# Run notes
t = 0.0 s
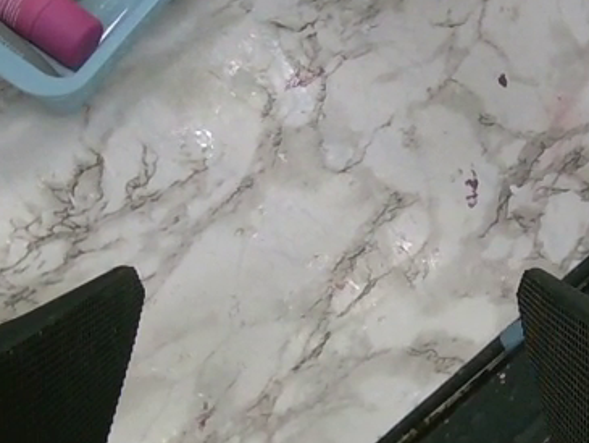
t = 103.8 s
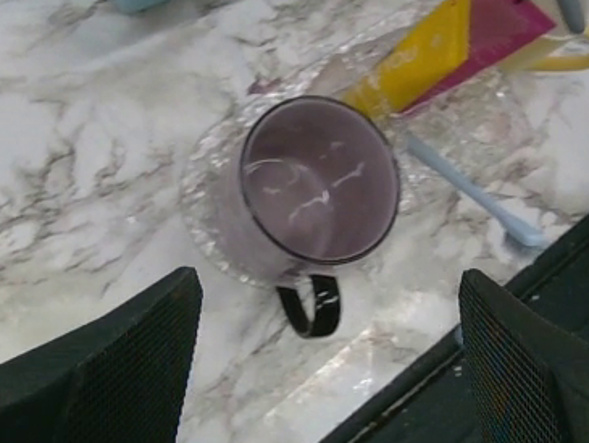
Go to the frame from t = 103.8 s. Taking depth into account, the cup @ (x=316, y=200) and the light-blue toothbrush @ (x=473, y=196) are 0.132m apart.
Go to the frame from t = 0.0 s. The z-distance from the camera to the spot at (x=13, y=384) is 0.101m.
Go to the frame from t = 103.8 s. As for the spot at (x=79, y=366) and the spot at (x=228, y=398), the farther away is the spot at (x=228, y=398).
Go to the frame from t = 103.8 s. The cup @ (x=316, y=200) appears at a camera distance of 0.402m.
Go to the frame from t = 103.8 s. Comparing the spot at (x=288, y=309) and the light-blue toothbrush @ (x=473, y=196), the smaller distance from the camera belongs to the spot at (x=288, y=309).
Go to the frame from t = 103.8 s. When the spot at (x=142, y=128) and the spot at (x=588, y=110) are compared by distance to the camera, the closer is the spot at (x=142, y=128).
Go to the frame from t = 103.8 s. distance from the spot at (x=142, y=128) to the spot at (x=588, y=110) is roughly 0.370m
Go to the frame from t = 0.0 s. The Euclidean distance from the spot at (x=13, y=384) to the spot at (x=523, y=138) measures 0.395m.
